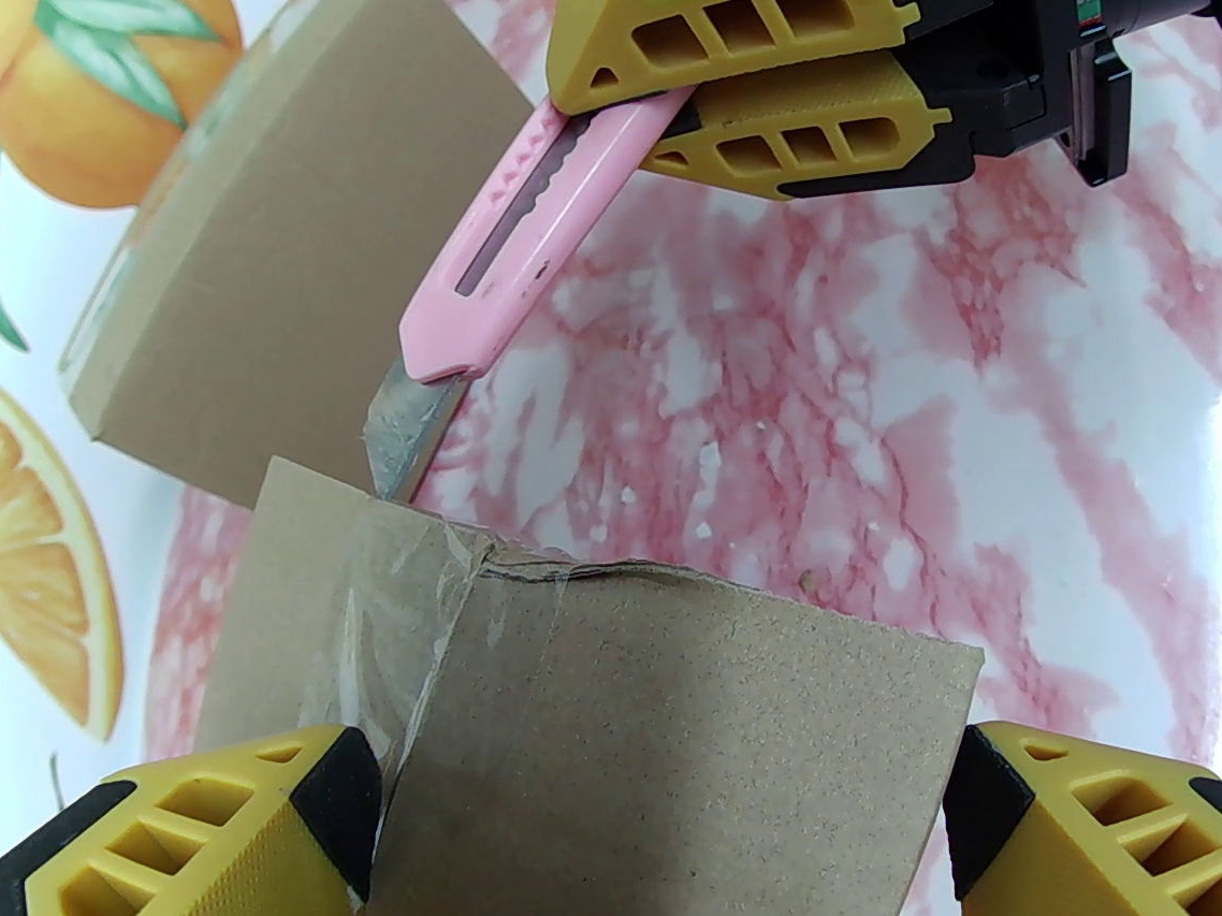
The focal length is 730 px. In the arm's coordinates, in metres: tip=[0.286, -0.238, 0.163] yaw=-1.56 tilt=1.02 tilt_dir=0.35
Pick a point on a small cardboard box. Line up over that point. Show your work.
Small cardboard box: at (238, 330)
Where the gripper would land: (619, 749)
Gap right in the image ~ -0.177 m
Gap up in the image ~ 0.137 m
Image right, in the arm's axes = (cos(yaw), sin(yaw)) = (cos(-1.56), sin(-1.56)) = (0.011, -1.000)
Image up, in the arm's axes = (-sin(yaw), cos(yaw)) = (1.000, 0.011)
Move = gap right * image right + gap up * image up = -0.177 * (0.011, -1.000) + 0.137 * (1.000, 0.011) = (0.135, 0.179) m
Goal = tip + move = (0.286, -0.238) + (0.135, 0.179) = (0.421, -0.059) m
Distance to move = sqrt(0.135**2 + 0.179**2) = 0.224 m
Lined up before the move (within 0.02 m)? 0.224 >= 0.02, so no
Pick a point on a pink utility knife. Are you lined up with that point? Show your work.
Pink utility knife: at (558, 177)
Where the gripper would land: (619, 749)
Gap right in the image ~ 0.001 m
Gap up in the image ~ 0.084 m
Image right, in the arm's axes = (cos(yaw), sin(yaw)) = (cos(-1.56), sin(-1.56)) = (0.011, -1.000)
Image up, in the arm's axes = (-sin(yaw), cos(yaw)) = (1.000, 0.011)
Move = gap right * image right + gap up * image up = 0.001 * (0.011, -1.000) + 0.084 * (1.000, 0.011) = (0.084, 0.000) m
Goal = tip + move = (0.286, -0.238) + (0.084, 0.000) = (0.370, -0.238) m
Distance to move = sqrt(0.084**2 + 0.000**2) = 0.084 m
Lined up (within 0.02 m)? 0.084 >= 0.02, so no
